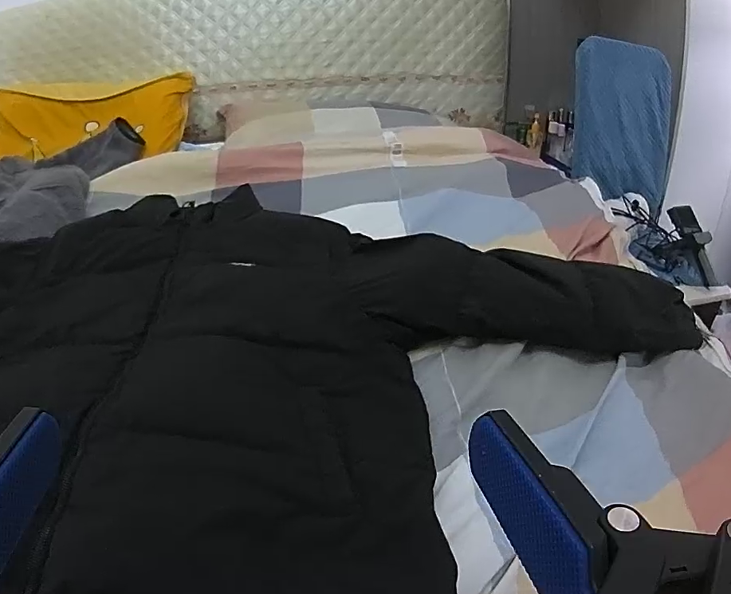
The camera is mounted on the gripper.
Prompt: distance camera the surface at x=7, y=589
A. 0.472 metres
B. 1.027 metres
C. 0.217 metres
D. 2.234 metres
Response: C

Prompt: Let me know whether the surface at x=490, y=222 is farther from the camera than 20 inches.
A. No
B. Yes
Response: B

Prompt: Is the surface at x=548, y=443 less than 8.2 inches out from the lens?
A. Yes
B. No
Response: B

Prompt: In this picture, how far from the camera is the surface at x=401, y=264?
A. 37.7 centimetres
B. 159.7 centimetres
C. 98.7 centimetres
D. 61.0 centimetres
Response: D

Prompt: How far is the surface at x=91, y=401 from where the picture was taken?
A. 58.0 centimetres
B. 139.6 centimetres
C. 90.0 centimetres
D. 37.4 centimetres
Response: D

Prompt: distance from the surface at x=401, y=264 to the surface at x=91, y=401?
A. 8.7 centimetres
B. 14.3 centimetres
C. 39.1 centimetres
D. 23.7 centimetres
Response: C

